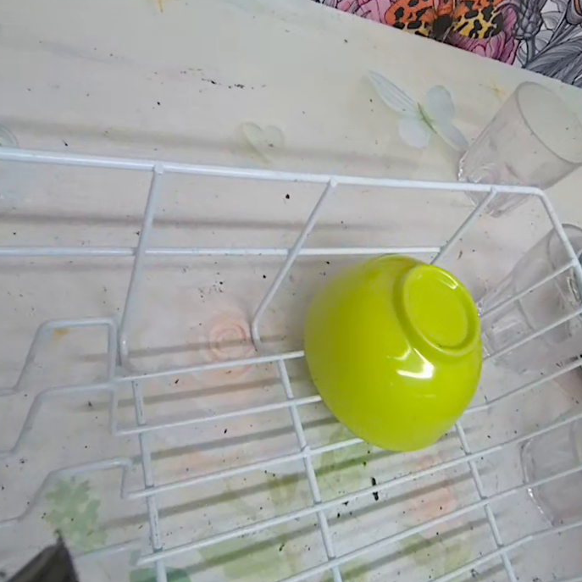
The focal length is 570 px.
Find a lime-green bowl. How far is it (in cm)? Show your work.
Pixel: (391, 378)
Edges: (305, 354), (483, 354)
Span in the image = 483 - 305 = 178 px
True span ≈ 9.8 cm
Depth = focal length * true span / span in the image = 570 * 9.8 / 178 = 31.4 cm
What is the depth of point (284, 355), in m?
0.32
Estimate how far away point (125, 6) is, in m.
0.42
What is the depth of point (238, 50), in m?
0.46
